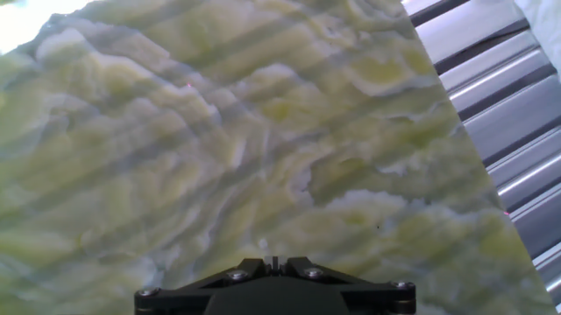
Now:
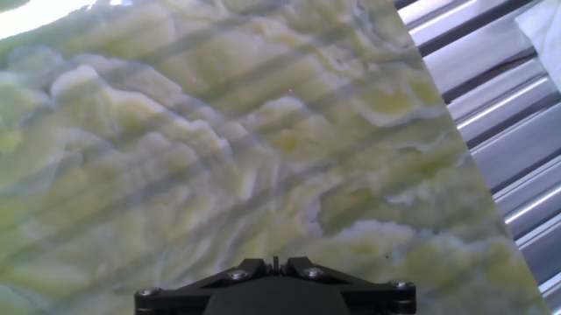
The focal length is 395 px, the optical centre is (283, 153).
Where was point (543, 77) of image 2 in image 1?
[536, 49]
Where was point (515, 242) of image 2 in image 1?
[509, 215]
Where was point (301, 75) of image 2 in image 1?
[292, 43]
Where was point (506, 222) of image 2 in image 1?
[499, 194]
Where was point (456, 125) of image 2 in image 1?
[448, 96]
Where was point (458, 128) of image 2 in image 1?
[450, 98]
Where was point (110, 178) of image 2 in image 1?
[97, 143]
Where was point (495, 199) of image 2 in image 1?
[488, 171]
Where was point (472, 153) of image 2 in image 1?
[464, 124]
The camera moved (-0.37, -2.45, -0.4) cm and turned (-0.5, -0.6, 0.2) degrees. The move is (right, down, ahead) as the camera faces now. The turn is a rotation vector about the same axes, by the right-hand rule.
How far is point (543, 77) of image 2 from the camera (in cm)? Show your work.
In image 1: (536, 49)
Lens distortion: small
Without the rotation = (536, 49) rotated by (0.5, 0.6, -0.2) degrees = (542, 44)
Disparity in y = 44 - 77 = -33 px
Pixels from centre = 44 - 153 = -109 px
Depth = (focal length * move down - pixels from centre * move ahead) / disparity = (395 * (-2.45) - (-109) * (-0.4)) / (-33) = (-967.75 - 43.6) / (-33) = -1011.35 / (-33) = 30.6 cm
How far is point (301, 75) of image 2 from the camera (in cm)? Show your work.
In image 1: (292, 43)
Lens distortion: small
Without the rotation = (292, 43) rotated by (0.5, 0.6, -0.2) degrees = (296, 39)
Disparity in y = 39 - 75 = -36 px
Pixels from centre = 39 - 153 = -114 px
Depth = (focal length * move down - pixels from centre * move ahead) / disparity = (395 * (-2.45) - (-114) * (-0.4)) / (-36) = (-967.75 - 45.6) / (-36) = -1013.35 / (-36) = 28.1 cm
